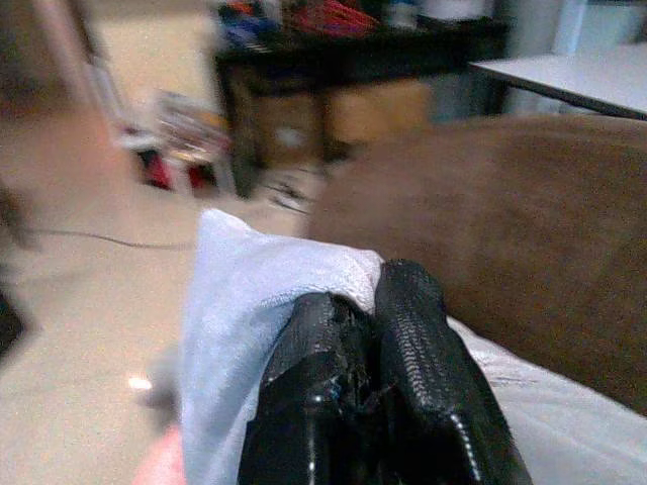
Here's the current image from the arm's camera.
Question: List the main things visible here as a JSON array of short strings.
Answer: ["black gripper fingers", "white cloth", "large brown rounded surface", "dark table with clutter", "brown boxes", "white tabletop", "thin cable", "pale floor"]

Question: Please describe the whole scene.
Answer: A black gripper is pinching a white cloth next to a large brown rounded surface. Behind it is a blurry room with a pale, shiny floor, a dark table with clutter on top and brown boxes underneath. A white tabletop edge shows at the upper right, and a thin cable lies on the floor at the left.

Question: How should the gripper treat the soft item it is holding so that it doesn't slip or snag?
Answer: Keep a firm, steady pinch on the cloth and lift it slowly so the loose part doesn't catch on anything.

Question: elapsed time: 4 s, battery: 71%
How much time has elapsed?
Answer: 4 seconds

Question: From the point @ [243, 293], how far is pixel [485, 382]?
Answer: Approx. 5.6 cm

